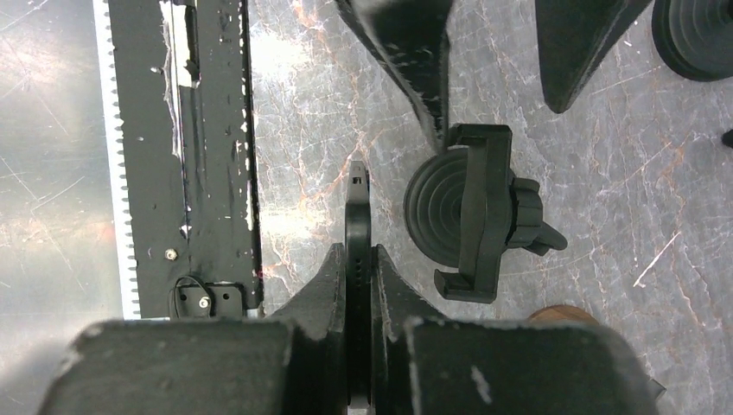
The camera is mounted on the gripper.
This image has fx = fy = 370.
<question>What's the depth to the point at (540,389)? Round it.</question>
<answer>3cm</answer>
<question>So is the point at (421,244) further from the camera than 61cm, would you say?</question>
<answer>no</answer>
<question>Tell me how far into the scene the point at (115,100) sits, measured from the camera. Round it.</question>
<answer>33cm</answer>
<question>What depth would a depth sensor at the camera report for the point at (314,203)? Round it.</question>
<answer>35cm</answer>
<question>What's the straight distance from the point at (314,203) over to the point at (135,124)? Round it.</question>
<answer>18cm</answer>
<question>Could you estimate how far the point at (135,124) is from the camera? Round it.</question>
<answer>34cm</answer>
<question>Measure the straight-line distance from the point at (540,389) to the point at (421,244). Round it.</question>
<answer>32cm</answer>
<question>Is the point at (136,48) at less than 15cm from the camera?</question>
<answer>no</answer>
